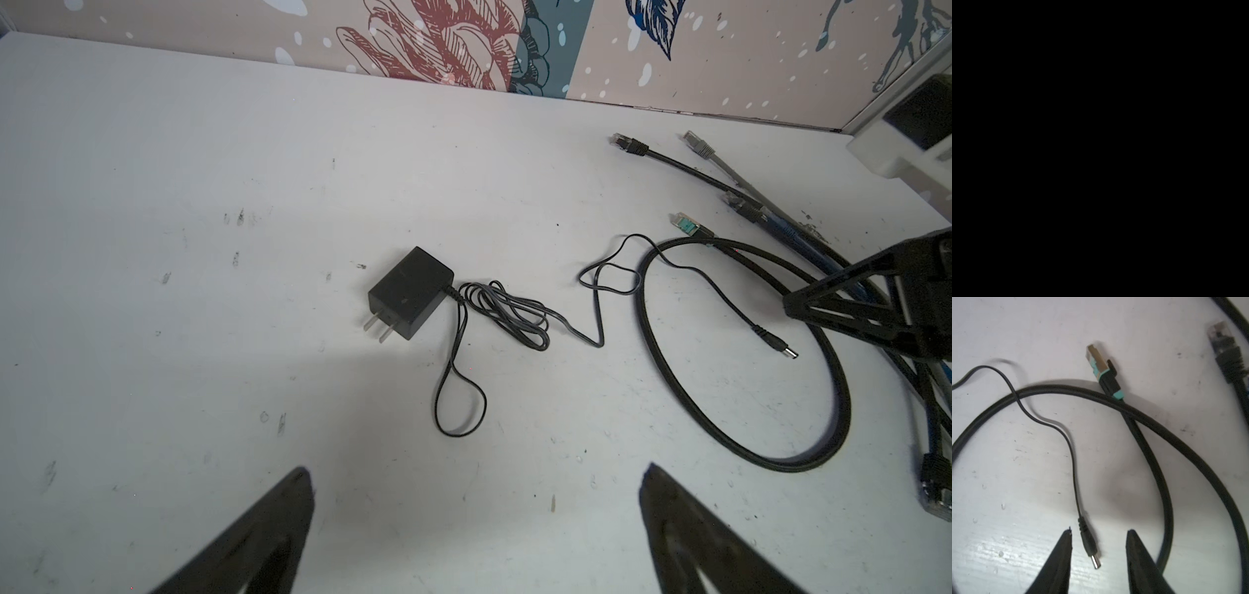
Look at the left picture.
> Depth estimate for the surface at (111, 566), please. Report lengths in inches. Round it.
6
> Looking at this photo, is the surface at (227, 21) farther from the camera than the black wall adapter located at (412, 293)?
yes
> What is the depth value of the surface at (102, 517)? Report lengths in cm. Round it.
15
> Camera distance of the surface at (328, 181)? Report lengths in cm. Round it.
29
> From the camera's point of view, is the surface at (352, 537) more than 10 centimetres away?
yes
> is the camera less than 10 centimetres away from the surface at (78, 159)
no
